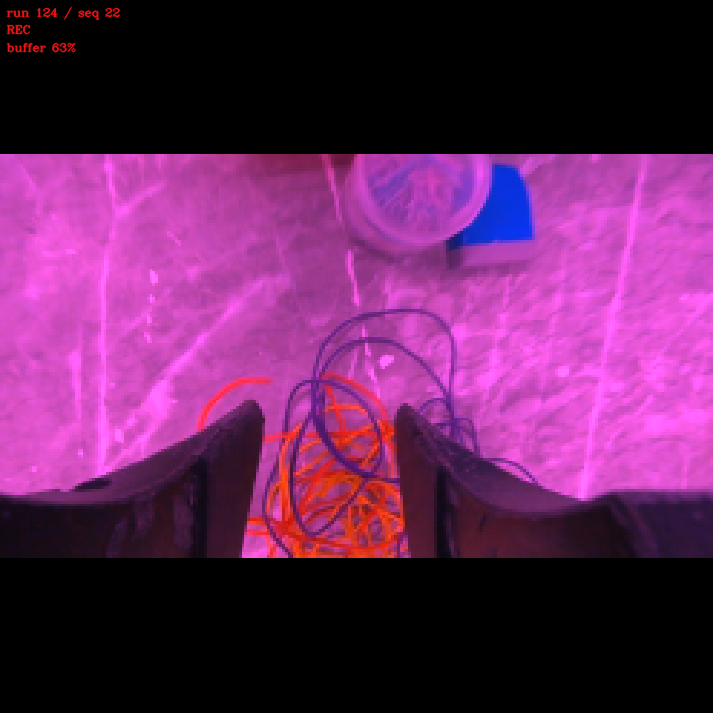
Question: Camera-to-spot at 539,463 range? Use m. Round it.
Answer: roughly 0.26 m

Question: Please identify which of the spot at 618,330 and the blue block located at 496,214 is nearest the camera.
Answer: the blue block located at 496,214

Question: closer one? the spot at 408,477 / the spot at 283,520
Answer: the spot at 408,477

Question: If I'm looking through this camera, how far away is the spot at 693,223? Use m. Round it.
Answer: roughly 0.27 m

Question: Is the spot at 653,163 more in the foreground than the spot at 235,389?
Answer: no

